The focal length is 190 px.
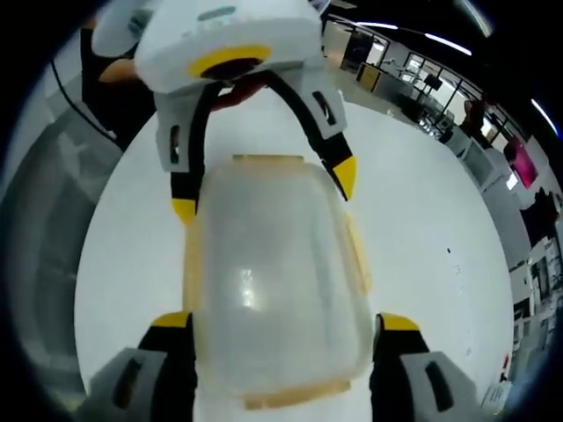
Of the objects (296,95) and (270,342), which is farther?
(270,342)

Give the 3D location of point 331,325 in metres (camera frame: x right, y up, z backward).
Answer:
(0.040, -0.082, -0.132)

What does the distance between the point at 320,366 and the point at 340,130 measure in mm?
175

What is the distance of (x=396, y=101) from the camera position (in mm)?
3058

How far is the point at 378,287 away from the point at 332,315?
0.270 ft

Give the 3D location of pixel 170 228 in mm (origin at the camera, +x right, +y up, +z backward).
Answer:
(-127, -3, -181)

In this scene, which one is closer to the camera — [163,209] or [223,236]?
[223,236]

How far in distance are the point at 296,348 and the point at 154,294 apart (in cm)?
14.3

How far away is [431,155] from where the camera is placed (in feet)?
1.37

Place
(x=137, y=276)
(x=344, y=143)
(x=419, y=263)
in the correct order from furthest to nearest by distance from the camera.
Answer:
(x=419, y=263) > (x=137, y=276) > (x=344, y=143)

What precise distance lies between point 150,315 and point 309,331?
0.15 meters

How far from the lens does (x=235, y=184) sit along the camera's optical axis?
18.0 cm

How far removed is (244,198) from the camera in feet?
0.57

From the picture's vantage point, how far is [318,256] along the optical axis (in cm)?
16.2

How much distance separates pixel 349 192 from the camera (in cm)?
15.1

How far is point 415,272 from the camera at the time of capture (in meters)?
0.20

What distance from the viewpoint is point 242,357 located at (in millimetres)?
111

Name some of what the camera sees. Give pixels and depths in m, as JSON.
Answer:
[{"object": "container", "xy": [273, 272], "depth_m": 0.150}, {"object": "white table", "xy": [422, 246], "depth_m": 0.222}]
